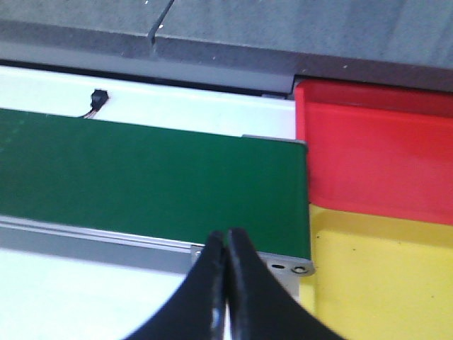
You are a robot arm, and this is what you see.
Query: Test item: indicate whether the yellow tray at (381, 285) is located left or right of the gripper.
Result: right
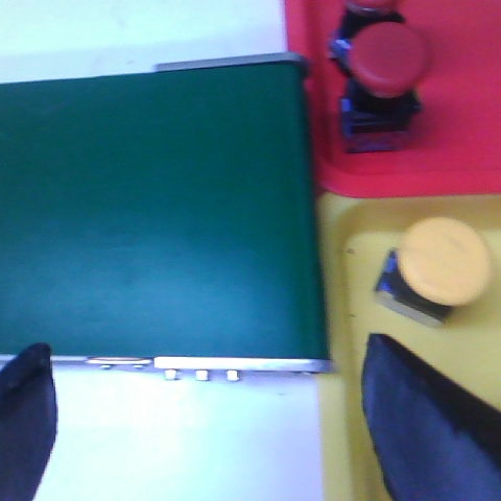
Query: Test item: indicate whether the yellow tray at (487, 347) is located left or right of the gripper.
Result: right
